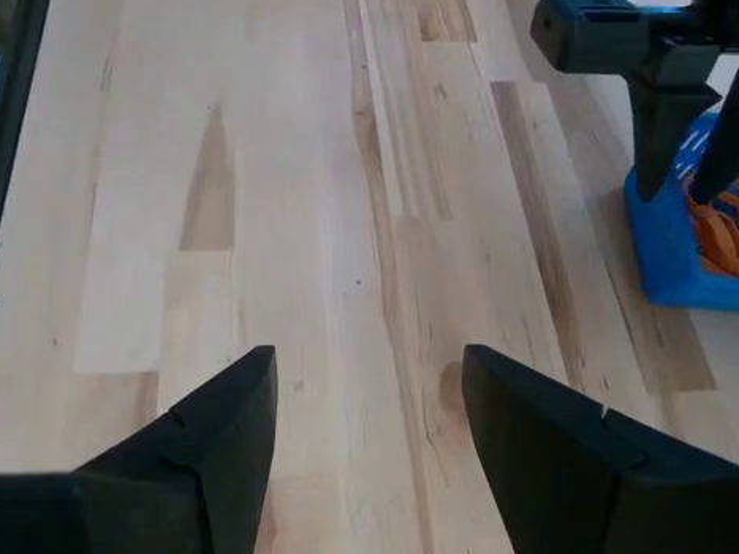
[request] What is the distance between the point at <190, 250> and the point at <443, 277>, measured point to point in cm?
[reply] A straight line from the point at <190, 250> to the point at <443, 277> would be 14.9 centimeters long.
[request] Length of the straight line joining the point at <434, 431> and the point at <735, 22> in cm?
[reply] The point at <735, 22> lies at a distance from the point at <434, 431> of about 22.1 centimeters.
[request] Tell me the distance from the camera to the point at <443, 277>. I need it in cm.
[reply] In this image, the depth of the point at <443, 277> is roughly 30.7 centimeters.
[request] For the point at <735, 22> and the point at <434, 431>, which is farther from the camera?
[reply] Of the point at <735, 22> and the point at <434, 431>, the one sitting further away is the point at <434, 431>.
